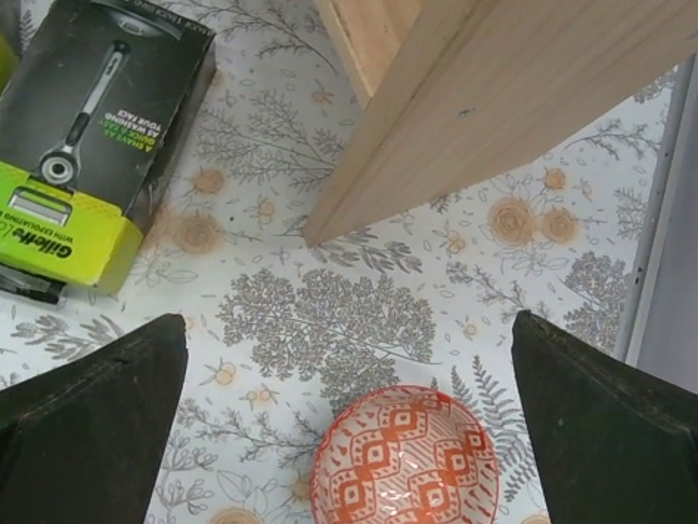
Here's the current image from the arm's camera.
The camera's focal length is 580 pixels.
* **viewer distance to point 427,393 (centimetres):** 36.1
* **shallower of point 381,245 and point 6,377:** point 6,377
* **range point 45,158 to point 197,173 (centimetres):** 10.0
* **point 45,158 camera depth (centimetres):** 34.2
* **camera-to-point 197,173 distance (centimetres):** 41.2
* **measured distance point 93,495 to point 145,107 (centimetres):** 30.6
